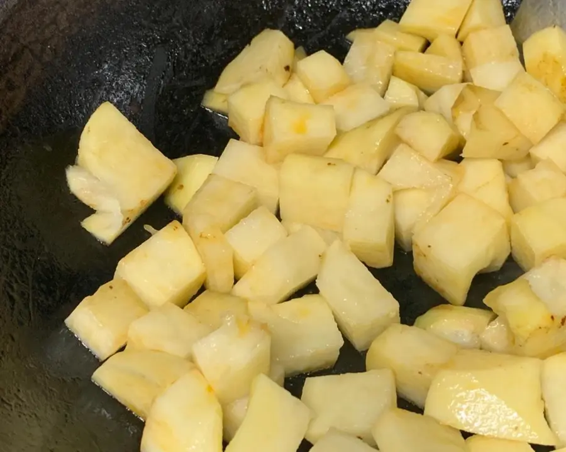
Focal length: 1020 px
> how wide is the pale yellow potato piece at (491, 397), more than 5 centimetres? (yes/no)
No
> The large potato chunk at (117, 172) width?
3.2 centimetres
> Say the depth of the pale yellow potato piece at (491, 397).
26.3 centimetres
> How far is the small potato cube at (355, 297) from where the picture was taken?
28.7 centimetres
